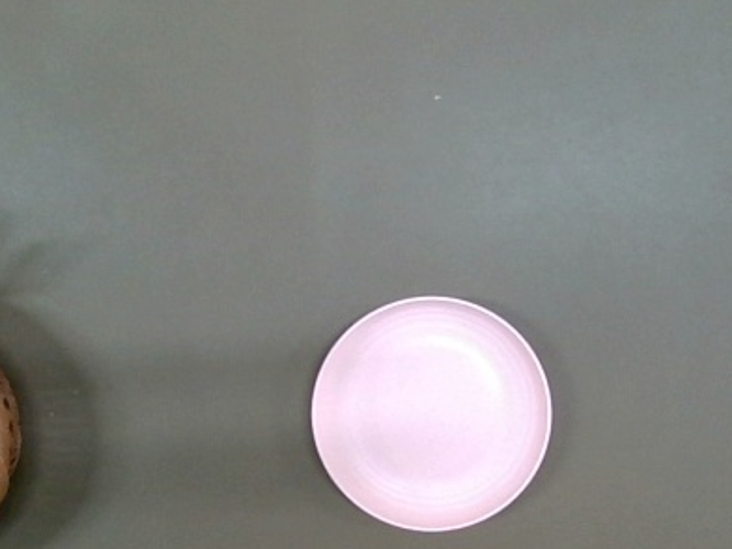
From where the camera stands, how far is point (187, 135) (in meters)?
0.623

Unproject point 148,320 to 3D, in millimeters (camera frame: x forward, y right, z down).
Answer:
(632, -182, 39)

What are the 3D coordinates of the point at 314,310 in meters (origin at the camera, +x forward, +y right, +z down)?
(0.616, -0.042, 0.031)

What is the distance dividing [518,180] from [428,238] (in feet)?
0.290

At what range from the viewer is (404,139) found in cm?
60.3

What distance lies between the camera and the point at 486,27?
59.3cm

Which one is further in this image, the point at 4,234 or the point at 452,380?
the point at 4,234

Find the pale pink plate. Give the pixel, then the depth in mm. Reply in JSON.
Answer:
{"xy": [432, 413], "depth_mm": 599}

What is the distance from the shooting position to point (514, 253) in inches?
23.45

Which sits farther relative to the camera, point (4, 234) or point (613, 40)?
point (4, 234)

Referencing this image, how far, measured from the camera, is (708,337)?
57.9 cm

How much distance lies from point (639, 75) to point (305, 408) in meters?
0.393

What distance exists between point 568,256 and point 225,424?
324mm

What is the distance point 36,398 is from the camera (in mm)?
645

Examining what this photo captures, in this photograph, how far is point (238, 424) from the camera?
24.67 inches

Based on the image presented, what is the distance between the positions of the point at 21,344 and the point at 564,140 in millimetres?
489

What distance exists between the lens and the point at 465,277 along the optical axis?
60.1cm
